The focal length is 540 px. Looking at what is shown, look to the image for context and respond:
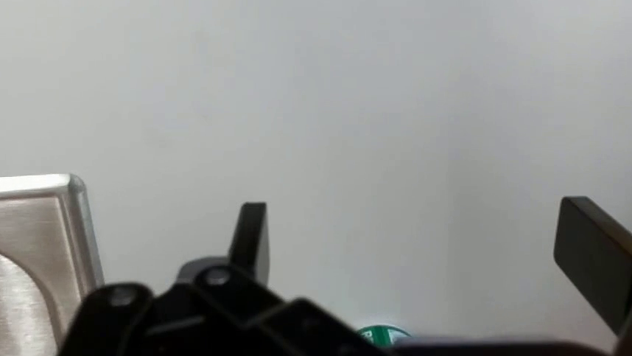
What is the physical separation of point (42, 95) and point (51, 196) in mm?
54

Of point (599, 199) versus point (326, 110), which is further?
point (599, 199)

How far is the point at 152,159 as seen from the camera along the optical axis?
286 millimetres

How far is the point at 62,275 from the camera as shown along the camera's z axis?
1.009 ft

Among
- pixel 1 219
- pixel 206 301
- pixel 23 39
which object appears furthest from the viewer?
pixel 1 219

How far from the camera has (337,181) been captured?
11.60 inches

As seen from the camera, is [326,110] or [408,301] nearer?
[326,110]

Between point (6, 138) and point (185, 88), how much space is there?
0.324 ft

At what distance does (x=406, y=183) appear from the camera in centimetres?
29.7

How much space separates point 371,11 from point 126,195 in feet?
0.534

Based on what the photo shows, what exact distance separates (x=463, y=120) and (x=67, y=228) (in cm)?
22.3

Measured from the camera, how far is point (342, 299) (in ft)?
1.055

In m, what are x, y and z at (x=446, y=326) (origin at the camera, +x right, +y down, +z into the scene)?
(0.080, 0.090, 0.331)

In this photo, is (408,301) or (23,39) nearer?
(23,39)

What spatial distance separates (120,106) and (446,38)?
17.0cm

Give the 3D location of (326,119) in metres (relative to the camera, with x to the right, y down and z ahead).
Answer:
(0.006, -0.031, 0.282)

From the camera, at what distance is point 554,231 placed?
312mm

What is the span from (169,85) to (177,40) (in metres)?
0.024

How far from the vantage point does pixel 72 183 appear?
28.7cm

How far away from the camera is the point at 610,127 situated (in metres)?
0.291

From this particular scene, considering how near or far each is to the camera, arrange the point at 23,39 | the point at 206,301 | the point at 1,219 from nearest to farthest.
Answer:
the point at 206,301
the point at 23,39
the point at 1,219

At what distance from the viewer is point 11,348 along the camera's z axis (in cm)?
40.2

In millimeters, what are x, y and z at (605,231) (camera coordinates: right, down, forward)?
(73, 14, 137)
